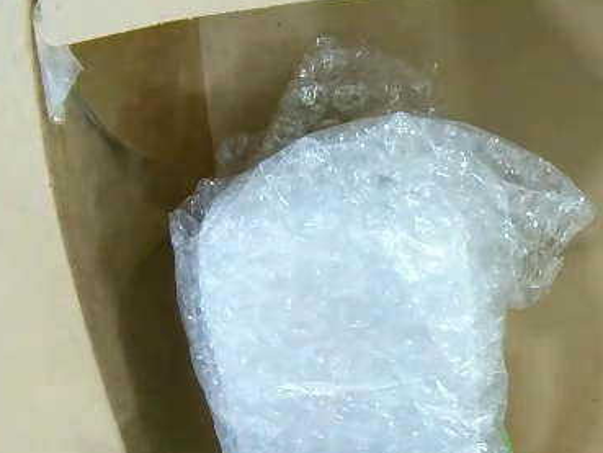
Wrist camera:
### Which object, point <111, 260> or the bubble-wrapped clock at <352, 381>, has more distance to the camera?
point <111, 260>

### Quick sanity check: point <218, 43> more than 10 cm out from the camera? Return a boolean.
true

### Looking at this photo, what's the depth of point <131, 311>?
approx. 13.5 cm

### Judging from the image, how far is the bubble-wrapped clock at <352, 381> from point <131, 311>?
approx. 6.3 cm

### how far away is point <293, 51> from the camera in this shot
approx. 17.3 cm

